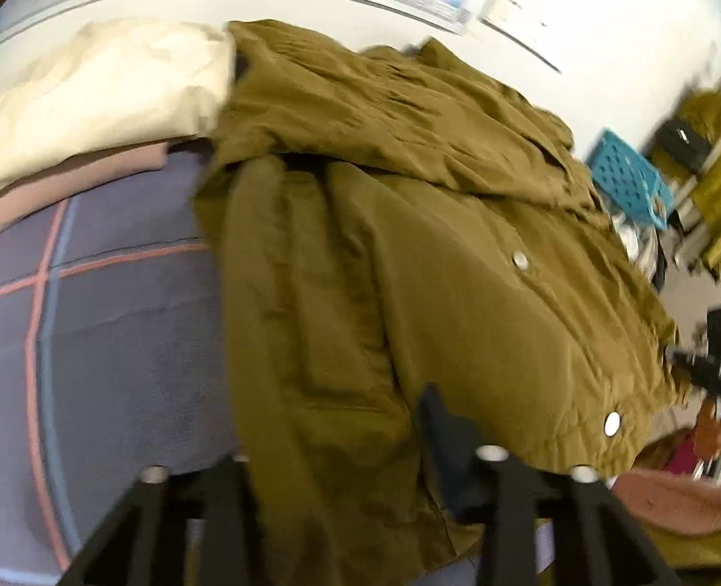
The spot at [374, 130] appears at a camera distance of 7 inches.
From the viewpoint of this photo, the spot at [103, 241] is 6 inches away.
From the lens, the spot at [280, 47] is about 8 inches away.
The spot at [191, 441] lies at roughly 4 inches from the camera.
